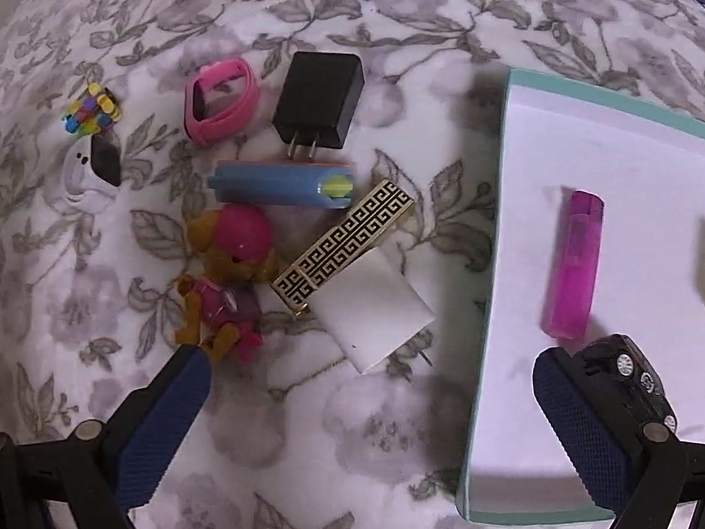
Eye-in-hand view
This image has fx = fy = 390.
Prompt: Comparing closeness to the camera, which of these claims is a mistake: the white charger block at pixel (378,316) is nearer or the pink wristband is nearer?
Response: the pink wristband is nearer

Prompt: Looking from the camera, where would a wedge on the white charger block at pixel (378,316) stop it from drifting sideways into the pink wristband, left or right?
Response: left

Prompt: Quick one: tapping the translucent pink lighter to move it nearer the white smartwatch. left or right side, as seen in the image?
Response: right

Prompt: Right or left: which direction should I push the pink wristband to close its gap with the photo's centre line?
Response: right

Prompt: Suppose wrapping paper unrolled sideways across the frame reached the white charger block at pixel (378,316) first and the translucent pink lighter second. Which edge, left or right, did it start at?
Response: left

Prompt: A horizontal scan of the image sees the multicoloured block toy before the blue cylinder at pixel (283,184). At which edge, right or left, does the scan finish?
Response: right

